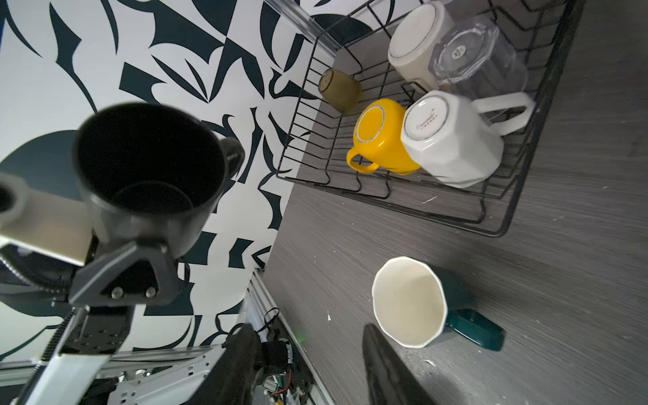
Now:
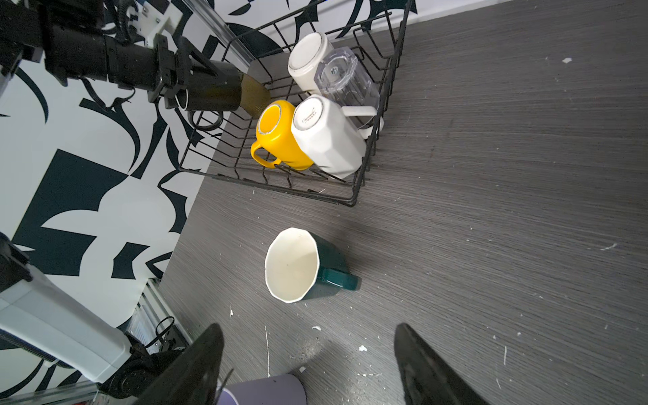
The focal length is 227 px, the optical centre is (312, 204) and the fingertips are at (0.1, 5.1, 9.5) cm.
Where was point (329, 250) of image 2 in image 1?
[447, 281]
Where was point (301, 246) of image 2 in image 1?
[412, 270]
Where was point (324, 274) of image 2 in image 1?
[452, 321]
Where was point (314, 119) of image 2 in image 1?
[434, 124]
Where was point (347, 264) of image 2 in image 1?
[473, 297]
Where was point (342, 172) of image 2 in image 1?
[467, 182]
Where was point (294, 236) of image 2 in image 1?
[406, 263]
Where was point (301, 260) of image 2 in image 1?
[413, 287]
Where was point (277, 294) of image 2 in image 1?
[387, 329]
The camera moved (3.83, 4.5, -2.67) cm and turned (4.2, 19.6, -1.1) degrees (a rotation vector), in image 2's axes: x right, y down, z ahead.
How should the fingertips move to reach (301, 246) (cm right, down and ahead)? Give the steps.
In image 1: (412, 270)
Lens distortion: small
Corrected for the turn = (412, 270) rotated by (-4.2, -19.6, 1.1) degrees = (328, 283)
Parallax in y = 283 - 246 = 37 px
Pixels from centre = 283 - 204 = 79 px
Depth = (focal length * move down - pixels from centre * move ahead) / parallax = (227 * 4.5 - 79 * (-2.67)) / 37 = (1021.5 - (-210.93)) / 37 = 1232.43 / 37 = 33.3 cm
Right of the camera ~ -1.5 cm
Down from the camera ~ 5.7 cm
From the fingertips = (right, down, depth) - fingertips = (-1.5, 5.7, 33.3) - (0.1, 5.1, 9.5) = (-1.6, 0.6, 23.8) cm
Between the fingers? no
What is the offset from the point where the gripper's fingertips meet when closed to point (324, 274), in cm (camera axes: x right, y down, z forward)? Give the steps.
In image 1: (452, 321)
Lens distortion: small
Corrected for the turn = (452, 321) rotated by (-4.2, -19.6, 1.1) degrees = (362, 327)
Parallax in y = 327 - 274 = 53 px
Pixels from centre = 327 - 204 = 123 px
Depth = (focal length * move down - pixels from centre * move ahead) / parallax = (227 * 4.5 - 123 * (-2.67)) / 53 = (1021.5 - (-328.41)) / 53 = 1349.91 / 53 = 25.5 cm
Right of the camera ~ 1.4 cm
Down from the camera ~ 7.4 cm
From the fingertips = (right, down, depth) - fingertips = (1.4, 7.4, 25.5) - (0.1, 5.1, 9.5) = (1.3, 2.3, 16.0) cm
Between the fingers? no
